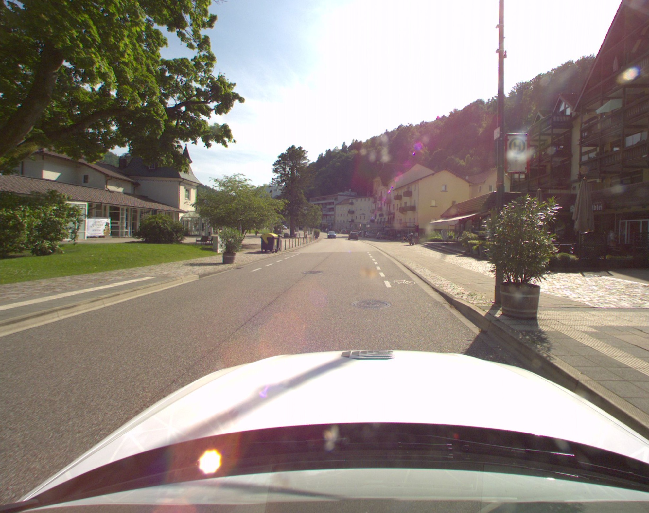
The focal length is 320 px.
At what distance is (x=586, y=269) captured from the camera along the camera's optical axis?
11182 mm

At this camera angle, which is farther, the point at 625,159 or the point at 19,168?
the point at 625,159

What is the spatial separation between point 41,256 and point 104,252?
2098 millimetres

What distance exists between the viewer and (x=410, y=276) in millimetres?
10447

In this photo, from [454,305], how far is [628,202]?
740 inches

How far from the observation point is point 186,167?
22.1 metres

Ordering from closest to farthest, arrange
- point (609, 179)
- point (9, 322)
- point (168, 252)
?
1. point (9, 322)
2. point (168, 252)
3. point (609, 179)

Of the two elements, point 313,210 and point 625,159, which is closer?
point 625,159

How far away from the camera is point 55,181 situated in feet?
121

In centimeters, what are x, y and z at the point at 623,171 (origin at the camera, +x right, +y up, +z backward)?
(2194, 602, -2030)

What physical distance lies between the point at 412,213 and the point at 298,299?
62029mm

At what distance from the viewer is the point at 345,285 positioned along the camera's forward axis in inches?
363

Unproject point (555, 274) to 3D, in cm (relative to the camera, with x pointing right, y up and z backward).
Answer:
(810, -67, -1029)

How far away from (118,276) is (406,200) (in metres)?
65.5

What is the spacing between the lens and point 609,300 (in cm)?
597

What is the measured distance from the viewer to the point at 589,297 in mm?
6247

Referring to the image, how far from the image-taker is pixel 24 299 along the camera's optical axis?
7276 millimetres

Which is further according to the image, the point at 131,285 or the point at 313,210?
the point at 313,210

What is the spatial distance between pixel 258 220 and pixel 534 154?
28490 mm

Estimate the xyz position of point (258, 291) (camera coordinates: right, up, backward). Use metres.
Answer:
(-1.66, -0.89, -8.71)

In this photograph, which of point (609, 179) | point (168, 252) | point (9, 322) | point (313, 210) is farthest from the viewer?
point (313, 210)

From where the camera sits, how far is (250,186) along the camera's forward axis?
29.4 meters

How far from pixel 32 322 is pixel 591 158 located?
30.6 meters
